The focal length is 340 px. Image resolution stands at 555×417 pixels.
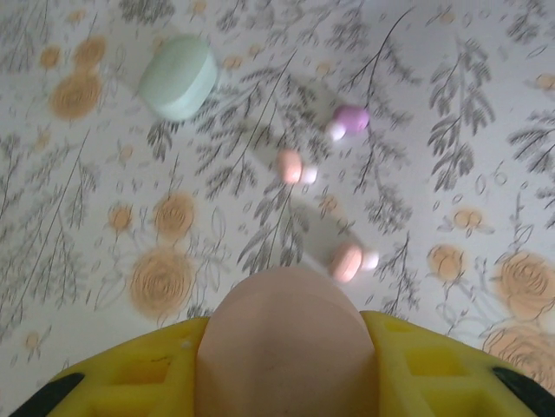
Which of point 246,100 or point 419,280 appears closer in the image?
point 419,280

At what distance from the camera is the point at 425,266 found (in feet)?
0.585

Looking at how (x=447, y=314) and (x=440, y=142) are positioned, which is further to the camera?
(x=440, y=142)

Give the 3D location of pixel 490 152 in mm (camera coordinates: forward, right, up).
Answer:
(191, 120, 32)

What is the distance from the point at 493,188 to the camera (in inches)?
7.25

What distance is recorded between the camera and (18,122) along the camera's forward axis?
26.8cm

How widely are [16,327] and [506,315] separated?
0.283 metres

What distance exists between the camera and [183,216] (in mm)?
214

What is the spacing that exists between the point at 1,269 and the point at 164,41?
0.668ft

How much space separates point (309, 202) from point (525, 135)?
0.129 meters

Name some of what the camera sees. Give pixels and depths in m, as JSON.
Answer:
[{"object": "mint case", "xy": [179, 76], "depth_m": 0.218}, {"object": "pale pink pebble-shaped charging case", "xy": [286, 347], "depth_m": 0.067}]

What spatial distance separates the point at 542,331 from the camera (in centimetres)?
15.9

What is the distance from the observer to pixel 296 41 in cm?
24.2

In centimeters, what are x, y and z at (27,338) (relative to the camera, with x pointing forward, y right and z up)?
(20.8, -15.7, -8.0)

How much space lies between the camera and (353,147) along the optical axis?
0.680 ft

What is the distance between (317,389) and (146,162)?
0.205 m

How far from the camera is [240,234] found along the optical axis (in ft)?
0.666
